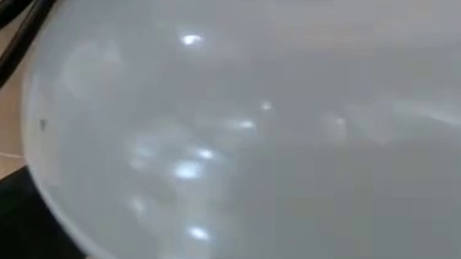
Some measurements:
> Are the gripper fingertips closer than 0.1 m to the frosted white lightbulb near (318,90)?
Yes
